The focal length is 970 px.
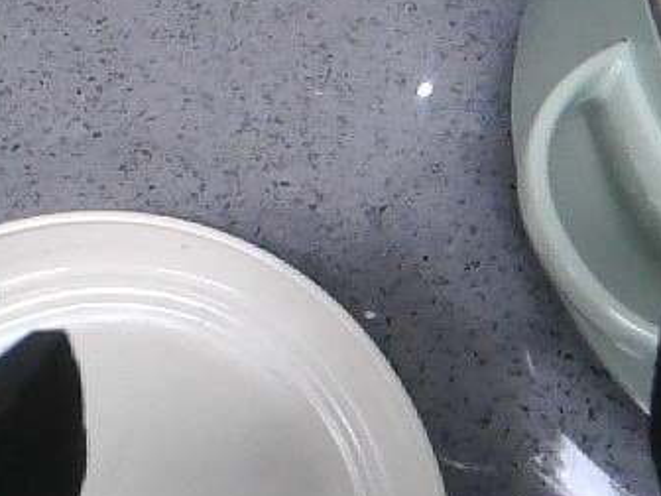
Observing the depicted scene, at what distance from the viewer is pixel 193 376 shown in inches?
11.58

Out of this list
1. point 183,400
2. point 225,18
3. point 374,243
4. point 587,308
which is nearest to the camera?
point 587,308

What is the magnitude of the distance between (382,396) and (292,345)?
3.1 centimetres

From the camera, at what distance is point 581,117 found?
0.22 metres

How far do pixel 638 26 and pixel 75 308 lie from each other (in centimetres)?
18.0

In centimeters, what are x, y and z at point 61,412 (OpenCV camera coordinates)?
(-3.0, 1.8, 11.3)

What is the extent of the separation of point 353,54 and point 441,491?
15.2 centimetres

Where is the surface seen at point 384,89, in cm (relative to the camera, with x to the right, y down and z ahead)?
(1.9, -5.5, 33.6)

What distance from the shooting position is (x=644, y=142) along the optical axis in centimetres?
20.4

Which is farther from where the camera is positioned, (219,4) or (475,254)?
(219,4)

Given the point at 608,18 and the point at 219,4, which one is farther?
the point at 219,4

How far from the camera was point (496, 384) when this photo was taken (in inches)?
12.10

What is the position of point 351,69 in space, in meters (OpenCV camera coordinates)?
(0.007, -0.063, 0.338)

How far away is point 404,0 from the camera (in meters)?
0.35

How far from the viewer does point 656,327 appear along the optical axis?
18.7 centimetres

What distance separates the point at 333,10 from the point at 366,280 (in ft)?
0.33

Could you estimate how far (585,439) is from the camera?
0.30m

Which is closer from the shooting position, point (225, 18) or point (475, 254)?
point (475, 254)

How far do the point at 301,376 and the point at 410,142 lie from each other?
9.1 cm

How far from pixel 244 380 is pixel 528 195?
12.7 centimetres

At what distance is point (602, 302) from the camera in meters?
0.19

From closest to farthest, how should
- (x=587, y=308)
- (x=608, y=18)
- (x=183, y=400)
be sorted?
(x=587, y=308) → (x=608, y=18) → (x=183, y=400)

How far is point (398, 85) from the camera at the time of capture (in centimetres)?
33.7
